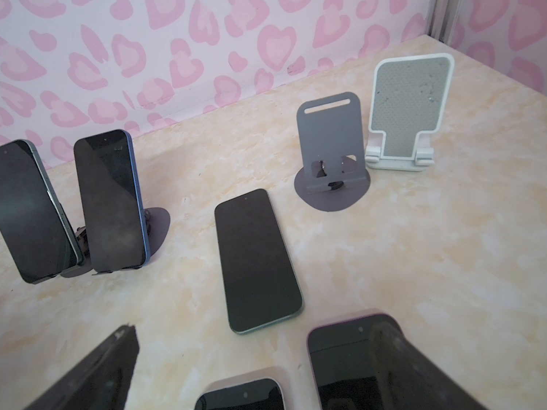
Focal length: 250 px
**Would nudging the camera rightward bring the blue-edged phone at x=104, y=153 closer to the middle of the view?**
no

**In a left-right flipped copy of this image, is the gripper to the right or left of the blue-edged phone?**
left

